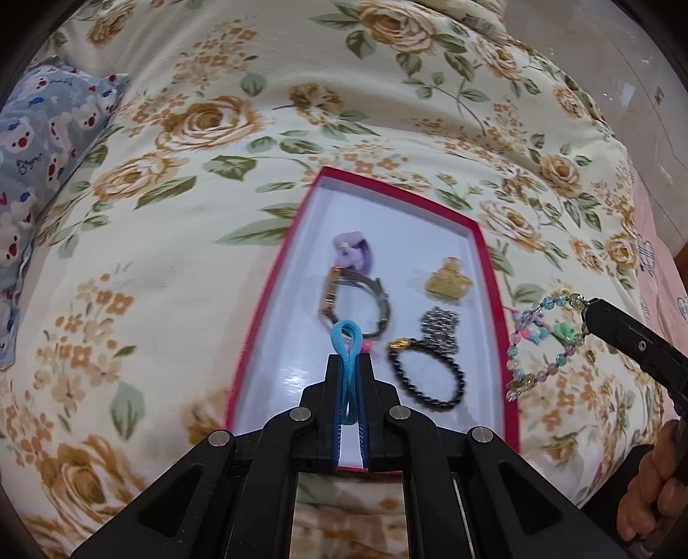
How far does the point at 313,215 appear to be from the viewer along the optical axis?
0.28 metres

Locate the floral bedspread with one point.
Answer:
[172, 215]

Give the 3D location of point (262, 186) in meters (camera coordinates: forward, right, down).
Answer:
(0.314, -0.109, -0.136)

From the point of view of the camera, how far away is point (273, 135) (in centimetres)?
38.1

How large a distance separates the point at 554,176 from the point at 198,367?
887 mm

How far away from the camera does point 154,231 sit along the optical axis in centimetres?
24.0

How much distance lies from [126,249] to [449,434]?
33.0 cm

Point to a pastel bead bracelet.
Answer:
(538, 344)

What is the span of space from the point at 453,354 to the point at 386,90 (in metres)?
0.48

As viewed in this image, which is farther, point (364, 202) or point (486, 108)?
point (486, 108)

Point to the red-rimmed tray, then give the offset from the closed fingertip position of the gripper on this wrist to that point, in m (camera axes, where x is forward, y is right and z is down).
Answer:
[275,275], offset (0.085, -0.059, -0.049)

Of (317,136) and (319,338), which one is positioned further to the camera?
(317,136)

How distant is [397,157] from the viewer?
1.377 feet

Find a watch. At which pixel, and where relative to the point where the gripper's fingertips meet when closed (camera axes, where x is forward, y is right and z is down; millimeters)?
(353, 301), offset (105, 5, -27)

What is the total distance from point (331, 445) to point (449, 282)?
0.22m

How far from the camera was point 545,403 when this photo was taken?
0.693ft

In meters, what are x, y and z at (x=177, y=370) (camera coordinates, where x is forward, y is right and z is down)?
(0.174, -0.134, 0.061)

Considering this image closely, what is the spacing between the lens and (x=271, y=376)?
7.11 inches

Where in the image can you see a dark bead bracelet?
[430, 374]

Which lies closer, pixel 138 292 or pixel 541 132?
pixel 138 292

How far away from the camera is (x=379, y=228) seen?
11.87 inches

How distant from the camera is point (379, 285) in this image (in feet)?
0.80
